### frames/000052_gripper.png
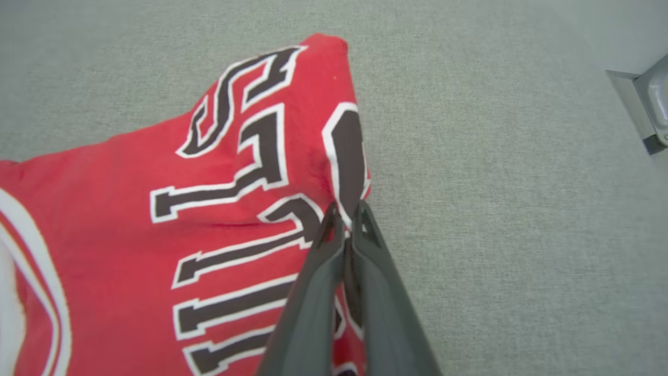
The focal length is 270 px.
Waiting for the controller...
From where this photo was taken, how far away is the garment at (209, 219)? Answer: roughly 16.2 centimeters
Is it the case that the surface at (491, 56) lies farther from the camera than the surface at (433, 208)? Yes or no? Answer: yes
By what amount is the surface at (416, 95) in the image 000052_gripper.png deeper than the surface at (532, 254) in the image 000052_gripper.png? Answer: roughly 4.2 centimeters
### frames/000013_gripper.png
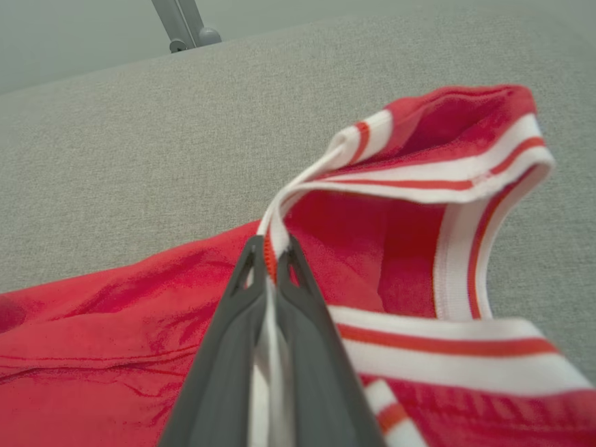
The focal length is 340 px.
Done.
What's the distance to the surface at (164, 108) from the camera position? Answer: roughly 29.2 centimeters
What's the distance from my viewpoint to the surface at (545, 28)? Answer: roughly 29.9 centimeters
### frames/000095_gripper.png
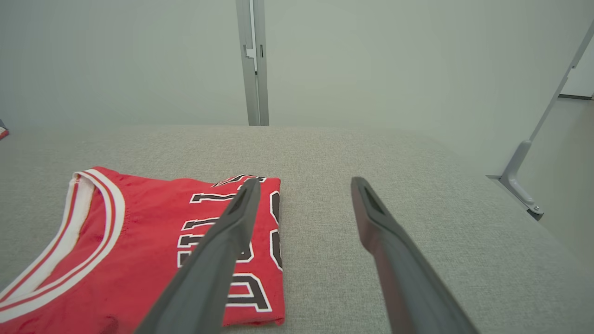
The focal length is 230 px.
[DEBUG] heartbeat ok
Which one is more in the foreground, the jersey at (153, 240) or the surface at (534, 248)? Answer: the jersey at (153, 240)
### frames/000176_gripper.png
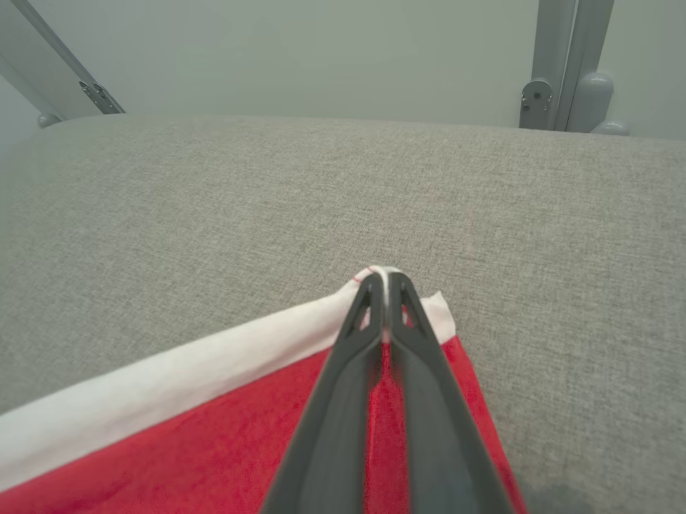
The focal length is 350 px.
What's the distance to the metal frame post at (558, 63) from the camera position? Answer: roughly 37.6 centimeters
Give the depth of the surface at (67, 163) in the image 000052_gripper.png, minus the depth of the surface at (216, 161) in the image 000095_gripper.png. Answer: -18.0 centimeters
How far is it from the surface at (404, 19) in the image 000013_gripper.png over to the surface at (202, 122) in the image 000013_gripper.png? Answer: roughly 21.6 centimeters
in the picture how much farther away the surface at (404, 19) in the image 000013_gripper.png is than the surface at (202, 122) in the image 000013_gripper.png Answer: roughly 4.7 centimeters
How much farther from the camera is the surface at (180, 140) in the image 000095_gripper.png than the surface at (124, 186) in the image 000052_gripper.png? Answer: 24.0 centimeters
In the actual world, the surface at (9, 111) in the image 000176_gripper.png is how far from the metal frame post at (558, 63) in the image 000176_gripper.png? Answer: roughly 92.2 centimeters
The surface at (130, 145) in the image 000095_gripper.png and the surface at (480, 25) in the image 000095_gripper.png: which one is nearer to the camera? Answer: the surface at (130, 145) in the image 000095_gripper.png
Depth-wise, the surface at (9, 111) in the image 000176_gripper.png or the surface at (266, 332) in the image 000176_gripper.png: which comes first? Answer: the surface at (266, 332) in the image 000176_gripper.png
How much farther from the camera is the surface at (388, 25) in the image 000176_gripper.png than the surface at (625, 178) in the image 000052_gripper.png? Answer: 25.1 centimeters
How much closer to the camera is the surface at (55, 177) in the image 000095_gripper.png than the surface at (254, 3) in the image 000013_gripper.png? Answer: 26.9 centimeters
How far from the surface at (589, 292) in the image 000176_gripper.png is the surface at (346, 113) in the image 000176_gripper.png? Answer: roughly 52.5 centimeters
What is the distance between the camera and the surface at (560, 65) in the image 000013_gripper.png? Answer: roughly 27.2 centimeters
